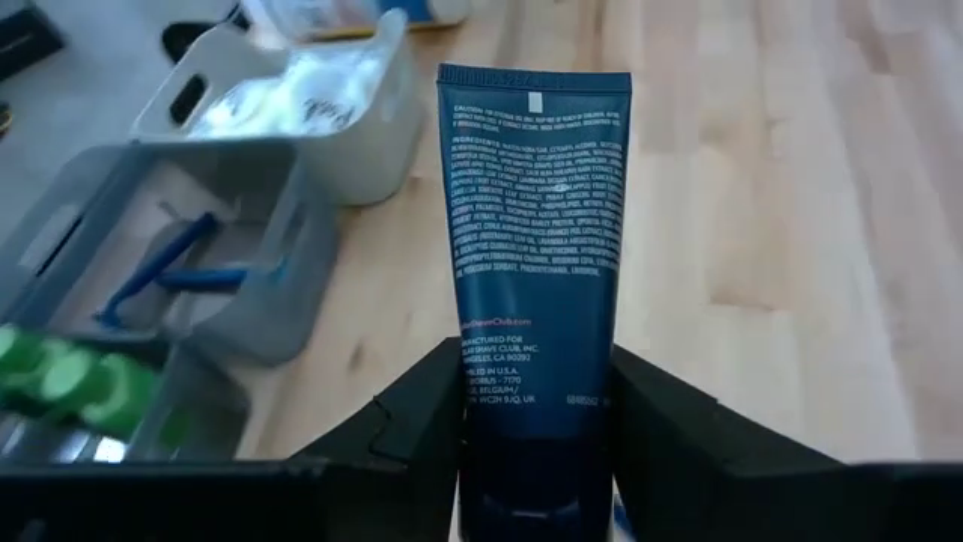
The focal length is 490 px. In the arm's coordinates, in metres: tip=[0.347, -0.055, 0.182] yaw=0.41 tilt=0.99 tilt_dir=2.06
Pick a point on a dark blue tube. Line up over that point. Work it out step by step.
Dark blue tube: at (534, 226)
Spot straight below the gripper: (530, 361)
Gap right in the image ≈ 0.003 m
Gap up in the image ≈ 0.011 m
Image right, in the arm's axes = (cos(yaw), sin(yaw)) = (cos(0.41), sin(0.41)) = (0.917, 0.399)
Image up, in the arm's axes = (-sin(yaw), cos(yaw)) = (-0.399, 0.917)
Move = gap right * image right + gap up * image up = 0.003 * (0.917, 0.399) + 0.011 * (-0.399, 0.917) = (-0.002, 0.011) m
Goal = tip + move = (0.347, -0.055) + (-0.002, 0.011) = (0.345, -0.044) m
Length of the move = sqrt((-0.002)^2 + 0.011^2) = 0.011 m
Lined up before the move (within 0.02 m)? 0.011 < 0.02, so yes
